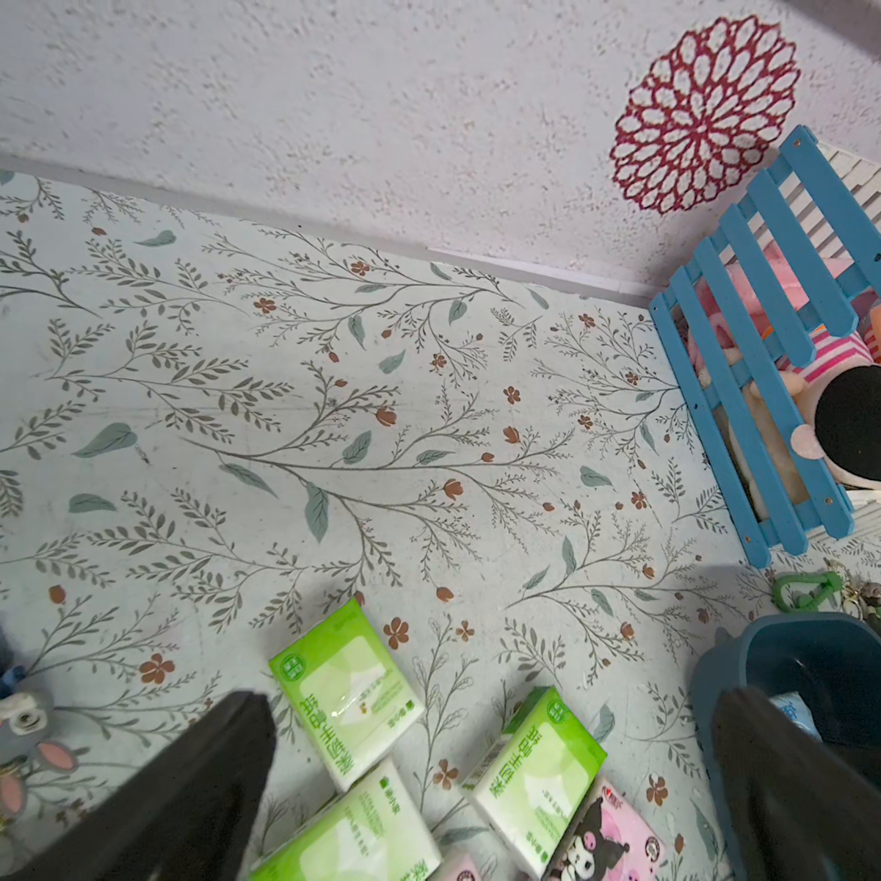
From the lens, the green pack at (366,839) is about 246 mm away.
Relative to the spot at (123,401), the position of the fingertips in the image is lower.
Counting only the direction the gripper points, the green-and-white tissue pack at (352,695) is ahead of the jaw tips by 120 mm.
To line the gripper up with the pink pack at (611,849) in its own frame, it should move 61 mm to the right and 238 mm down.
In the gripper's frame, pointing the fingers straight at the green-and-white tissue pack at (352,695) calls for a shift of 85 mm to the left and 154 mm down.
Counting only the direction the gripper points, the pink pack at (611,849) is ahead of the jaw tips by 89 mm.
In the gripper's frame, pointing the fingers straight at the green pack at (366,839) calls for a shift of 69 mm to the left and 192 mm down.
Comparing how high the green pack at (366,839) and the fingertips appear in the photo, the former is lower.
